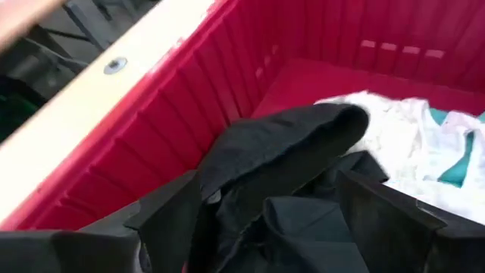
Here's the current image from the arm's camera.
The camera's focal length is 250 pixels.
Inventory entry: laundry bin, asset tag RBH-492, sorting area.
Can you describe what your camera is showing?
A red plastic bin holds dark cloth and some white and teal fabric, with dark gripper parts at the bottom of the view and a pale, wood-edged surface beside the bin.
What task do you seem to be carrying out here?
I seem to be picking up or sorting pieces of fabric in a red bin.
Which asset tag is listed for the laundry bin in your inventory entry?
The asset tag listed is RBH-492.
The spot seen at [280, 152] is to the right of the end effector, true? Reply YES or NO.
YES
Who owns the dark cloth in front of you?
Can't tell from the photo.
